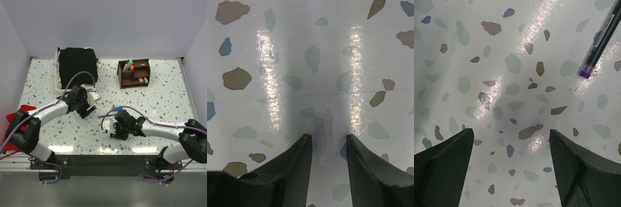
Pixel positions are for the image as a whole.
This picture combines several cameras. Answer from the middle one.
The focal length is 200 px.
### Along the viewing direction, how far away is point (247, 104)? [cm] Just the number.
14.6

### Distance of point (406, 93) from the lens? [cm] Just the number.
14.2

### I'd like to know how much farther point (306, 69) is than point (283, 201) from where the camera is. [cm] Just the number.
7.6

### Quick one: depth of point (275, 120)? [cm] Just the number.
14.9

